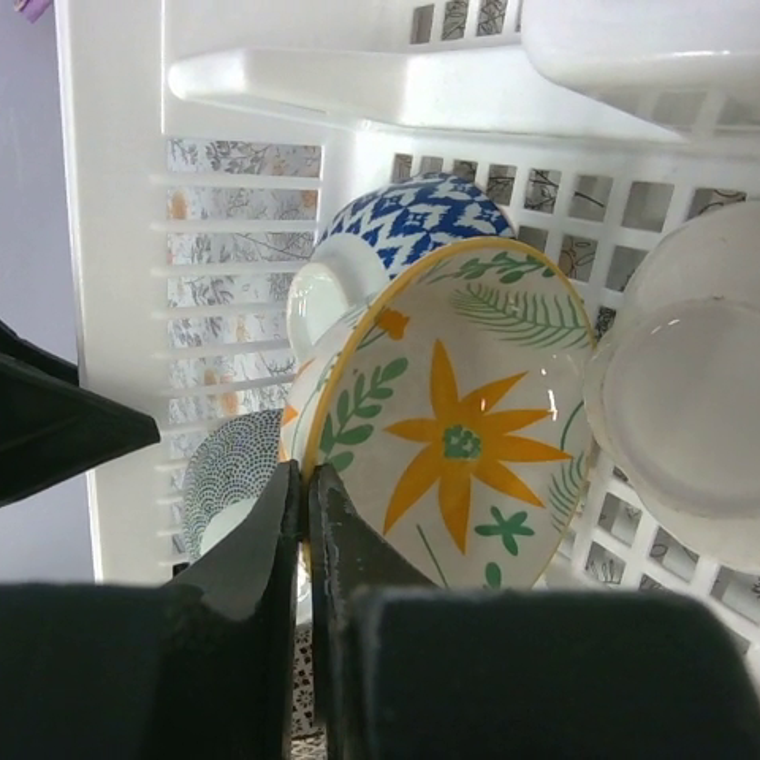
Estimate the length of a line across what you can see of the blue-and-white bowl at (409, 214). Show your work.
Real span: about 9.2 cm
Edge pixels: (286, 306), (480, 190)
Apparent span = sqrt((480 - 286)^2 + (306 - 190)^2) = 226 px
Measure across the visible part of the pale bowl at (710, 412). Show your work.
Real span: about 7.7 cm
Edge pixels: (698, 217), (698, 551)
Apparent span = 551 - 217 = 334 px
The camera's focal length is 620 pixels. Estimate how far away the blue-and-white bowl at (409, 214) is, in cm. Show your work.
Depth = focal length * real span / apparent span = 620 * 9.2 / 226 = 25.2 cm
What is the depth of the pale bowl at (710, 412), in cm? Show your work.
Depth = focal length * real span / apparent span = 620 * 7.7 / 334 = 14.3 cm
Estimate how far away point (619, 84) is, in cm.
9.9
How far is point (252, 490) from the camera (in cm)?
27.4
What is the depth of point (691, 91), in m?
0.098
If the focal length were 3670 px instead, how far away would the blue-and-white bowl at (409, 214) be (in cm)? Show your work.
Depth = focal length * real span / apparent span = 3670 * 9.2 / 226 = 149.4 cm
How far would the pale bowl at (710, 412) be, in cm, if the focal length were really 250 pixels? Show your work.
Depth = focal length * real span / apparent span = 250 * 7.7 / 334 = 5.8 cm
